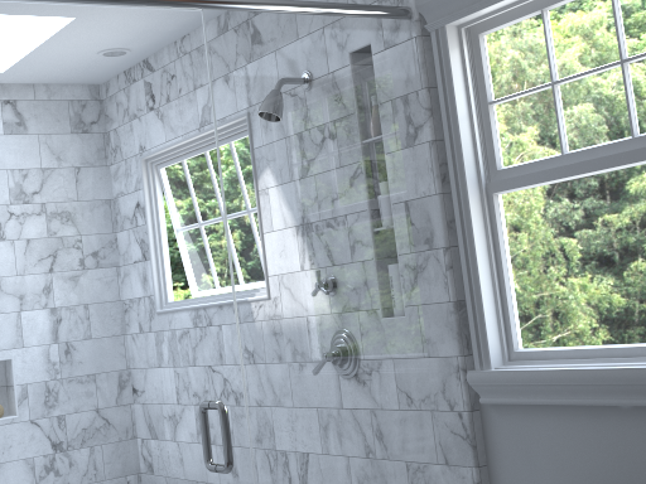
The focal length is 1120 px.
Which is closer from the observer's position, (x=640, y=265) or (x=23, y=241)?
(x=23, y=241)

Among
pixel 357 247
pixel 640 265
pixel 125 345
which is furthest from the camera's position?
pixel 640 265

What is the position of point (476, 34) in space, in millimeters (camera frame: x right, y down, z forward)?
(458, -620, 3313)

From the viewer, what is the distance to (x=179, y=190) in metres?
7.33

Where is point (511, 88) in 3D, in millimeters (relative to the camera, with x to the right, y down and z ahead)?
(2701, -2194, 15905)

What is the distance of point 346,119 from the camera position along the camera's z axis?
6.99 m

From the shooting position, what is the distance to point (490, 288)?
3.26 m

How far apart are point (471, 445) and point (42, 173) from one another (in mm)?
4795

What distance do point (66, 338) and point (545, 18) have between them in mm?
4510

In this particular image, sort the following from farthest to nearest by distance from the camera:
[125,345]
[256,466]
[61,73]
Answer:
[61,73]
[125,345]
[256,466]

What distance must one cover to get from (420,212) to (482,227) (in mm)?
3348

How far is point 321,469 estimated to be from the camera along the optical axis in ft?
19.4

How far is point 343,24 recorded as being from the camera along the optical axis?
7.37m

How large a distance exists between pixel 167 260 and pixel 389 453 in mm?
2068

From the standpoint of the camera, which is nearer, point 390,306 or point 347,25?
point 390,306

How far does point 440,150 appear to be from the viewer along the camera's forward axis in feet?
11.0

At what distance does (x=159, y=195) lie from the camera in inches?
290

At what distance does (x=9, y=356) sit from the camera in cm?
662

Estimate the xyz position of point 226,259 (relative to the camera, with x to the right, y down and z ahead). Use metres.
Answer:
(-0.60, 0.10, 7.00)

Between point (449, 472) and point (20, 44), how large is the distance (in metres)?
3.99

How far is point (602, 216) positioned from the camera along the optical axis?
1488 centimetres

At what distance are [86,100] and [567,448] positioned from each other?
18.3 ft
